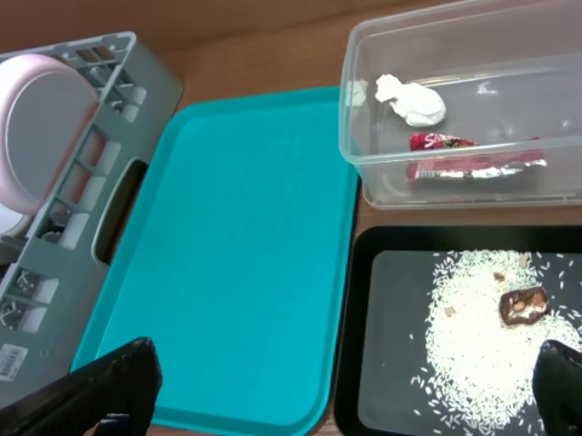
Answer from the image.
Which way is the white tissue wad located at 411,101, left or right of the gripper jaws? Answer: Looks like right.
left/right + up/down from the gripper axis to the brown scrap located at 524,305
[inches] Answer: It's 5.9 inches right and 5.3 inches down in the gripper's frame.
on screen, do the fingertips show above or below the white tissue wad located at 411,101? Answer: The fingertips appear below the white tissue wad located at 411,101 in the image.
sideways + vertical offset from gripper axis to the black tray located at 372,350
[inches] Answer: To center the black tray located at 372,350 on the tool axis, the gripper moves 1.0 inches right and 7.7 inches down.
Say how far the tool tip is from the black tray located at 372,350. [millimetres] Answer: It's 287 millimetres.
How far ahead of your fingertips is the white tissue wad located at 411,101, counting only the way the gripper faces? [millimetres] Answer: Close to 386 millimetres.
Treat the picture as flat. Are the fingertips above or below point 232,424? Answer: The fingertips appear above point 232,424 in the picture.
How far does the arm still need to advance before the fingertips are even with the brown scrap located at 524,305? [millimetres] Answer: Roughly 197 millimetres.
